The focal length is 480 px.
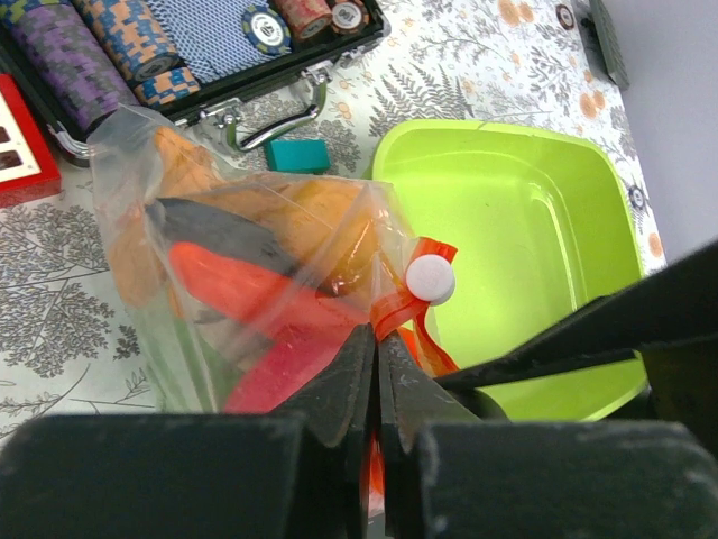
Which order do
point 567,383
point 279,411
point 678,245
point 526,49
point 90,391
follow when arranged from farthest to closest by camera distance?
point 678,245, point 526,49, point 567,383, point 90,391, point 279,411

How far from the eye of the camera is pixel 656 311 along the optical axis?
110 millimetres

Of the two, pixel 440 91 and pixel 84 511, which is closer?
pixel 84 511

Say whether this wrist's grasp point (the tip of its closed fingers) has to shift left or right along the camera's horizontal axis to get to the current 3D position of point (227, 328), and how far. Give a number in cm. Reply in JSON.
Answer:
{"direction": "left", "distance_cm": 5.0}

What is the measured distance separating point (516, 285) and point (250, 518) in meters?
0.528

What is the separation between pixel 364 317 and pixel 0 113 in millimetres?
260

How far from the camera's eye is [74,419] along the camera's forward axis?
35 millimetres

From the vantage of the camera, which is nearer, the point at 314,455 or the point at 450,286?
the point at 314,455

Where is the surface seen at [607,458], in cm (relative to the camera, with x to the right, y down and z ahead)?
(1.7, 1.3, 3.1)

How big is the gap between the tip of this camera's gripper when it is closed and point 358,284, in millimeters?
17

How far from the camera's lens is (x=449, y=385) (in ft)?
0.516

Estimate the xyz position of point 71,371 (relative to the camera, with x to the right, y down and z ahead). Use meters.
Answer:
(-0.174, 0.062, 0.298)

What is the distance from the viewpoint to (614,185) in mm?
531

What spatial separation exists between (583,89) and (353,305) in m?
0.697

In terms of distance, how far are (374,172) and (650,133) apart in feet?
2.115

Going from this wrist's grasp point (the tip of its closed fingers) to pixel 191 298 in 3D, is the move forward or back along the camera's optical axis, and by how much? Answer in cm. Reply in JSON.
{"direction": "forward", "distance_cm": 2.8}

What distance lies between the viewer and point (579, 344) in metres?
0.128

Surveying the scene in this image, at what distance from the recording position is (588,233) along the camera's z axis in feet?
1.856

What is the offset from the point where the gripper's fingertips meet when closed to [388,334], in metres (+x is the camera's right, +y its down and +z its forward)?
(0.003, -0.003, -0.017)

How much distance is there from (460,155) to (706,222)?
509mm

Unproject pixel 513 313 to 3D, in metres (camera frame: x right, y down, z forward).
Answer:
(0.168, 0.048, 0.514)

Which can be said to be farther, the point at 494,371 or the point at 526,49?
the point at 526,49

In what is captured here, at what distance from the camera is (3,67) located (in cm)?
28.6

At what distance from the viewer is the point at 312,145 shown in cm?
40.6

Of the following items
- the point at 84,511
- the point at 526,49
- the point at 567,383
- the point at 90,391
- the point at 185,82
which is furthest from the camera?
the point at 526,49

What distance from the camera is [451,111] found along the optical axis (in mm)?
526

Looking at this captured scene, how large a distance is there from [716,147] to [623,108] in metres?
0.147
